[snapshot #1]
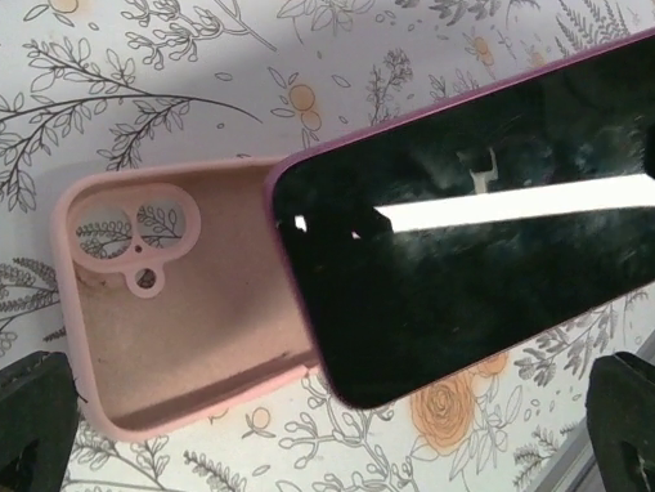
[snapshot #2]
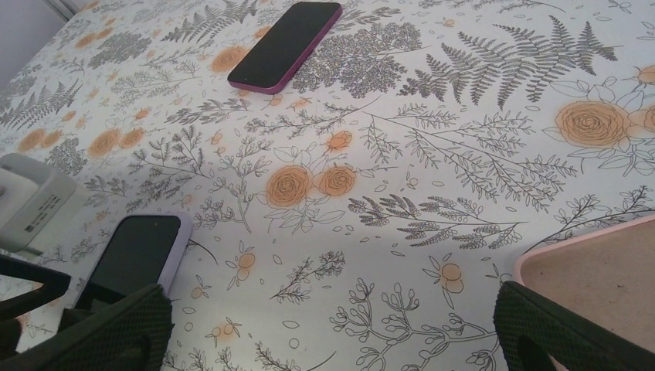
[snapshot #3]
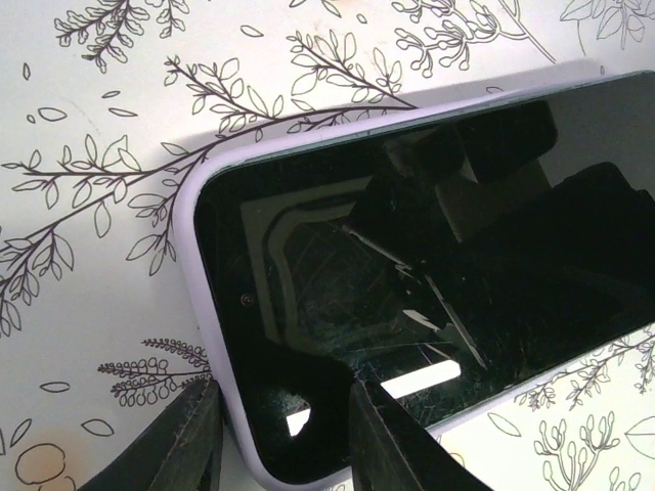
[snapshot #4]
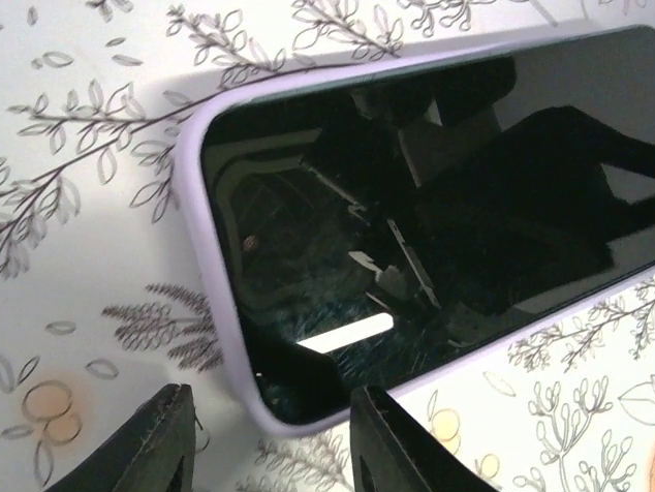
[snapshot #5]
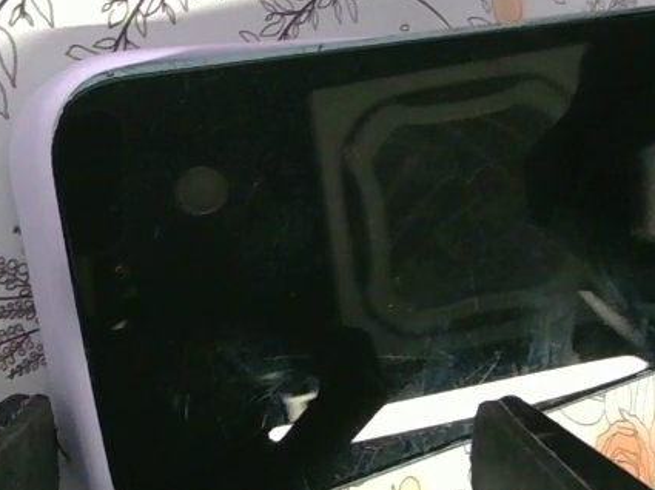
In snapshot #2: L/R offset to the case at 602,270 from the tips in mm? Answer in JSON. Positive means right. {"right_mm": 136}
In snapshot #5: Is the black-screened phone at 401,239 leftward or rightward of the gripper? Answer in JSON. {"result": "right"}
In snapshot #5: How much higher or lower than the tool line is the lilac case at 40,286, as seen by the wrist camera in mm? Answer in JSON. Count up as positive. {"up_mm": 20}
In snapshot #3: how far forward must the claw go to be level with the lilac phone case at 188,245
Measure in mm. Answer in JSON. {"result_mm": 13}
